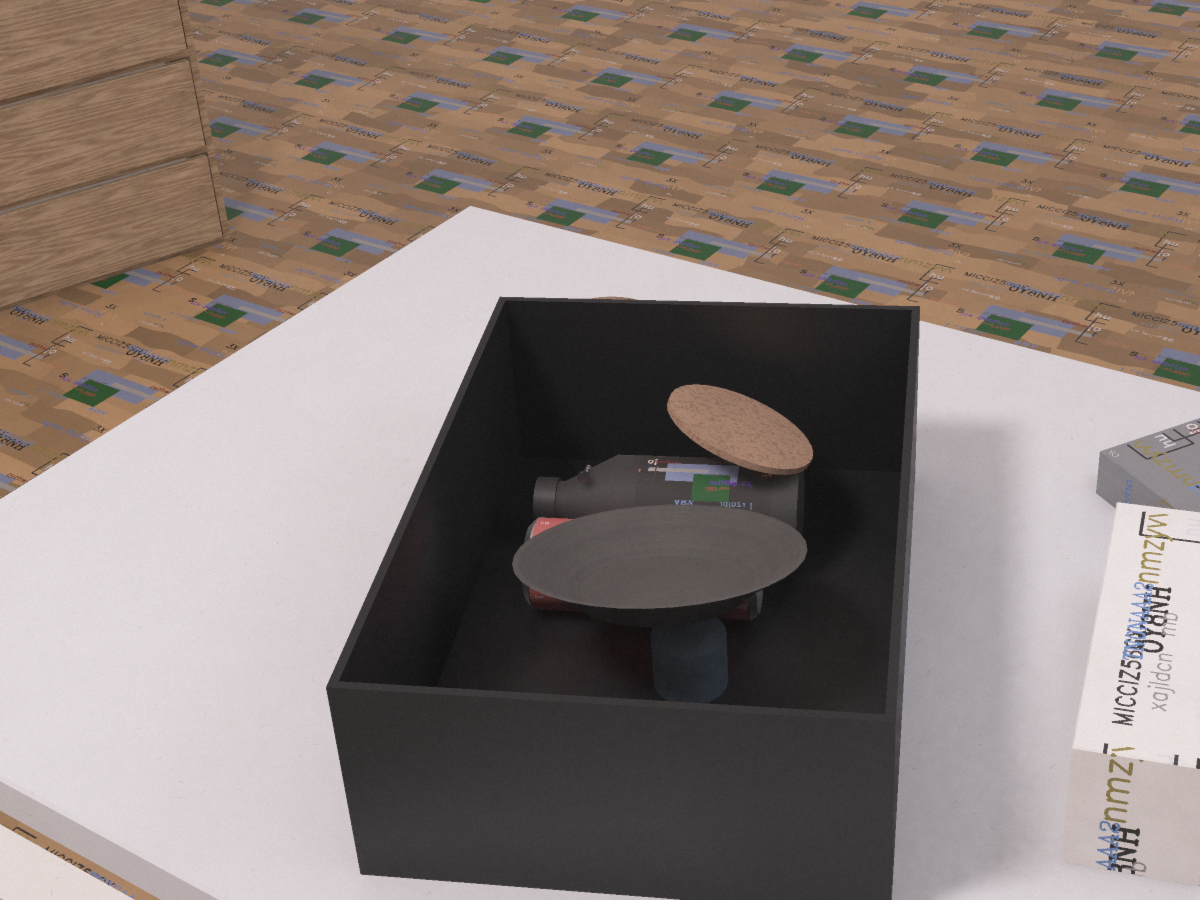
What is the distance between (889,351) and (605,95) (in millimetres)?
2331

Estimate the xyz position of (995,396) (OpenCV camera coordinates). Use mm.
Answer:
(266, -36, 1277)

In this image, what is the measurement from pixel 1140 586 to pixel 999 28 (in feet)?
9.078

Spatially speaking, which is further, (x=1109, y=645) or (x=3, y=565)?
(x=3, y=565)

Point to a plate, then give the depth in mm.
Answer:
(660, 562), 1048 mm

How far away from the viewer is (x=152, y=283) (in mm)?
2895

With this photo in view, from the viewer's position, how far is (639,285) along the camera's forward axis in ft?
4.742

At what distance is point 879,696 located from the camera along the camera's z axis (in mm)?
1022

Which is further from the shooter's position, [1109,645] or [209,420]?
[209,420]

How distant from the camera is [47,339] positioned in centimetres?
276.4

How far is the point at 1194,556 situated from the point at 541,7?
9.893ft

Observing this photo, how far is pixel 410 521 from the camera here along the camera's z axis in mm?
988

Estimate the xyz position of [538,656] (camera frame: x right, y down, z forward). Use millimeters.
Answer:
(-35, 117, 1070)

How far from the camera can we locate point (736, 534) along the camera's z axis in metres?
1.053

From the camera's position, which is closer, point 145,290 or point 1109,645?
point 1109,645

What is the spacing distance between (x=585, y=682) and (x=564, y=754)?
0.578 ft

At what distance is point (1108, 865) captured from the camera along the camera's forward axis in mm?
907

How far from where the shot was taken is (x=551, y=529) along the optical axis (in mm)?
1056
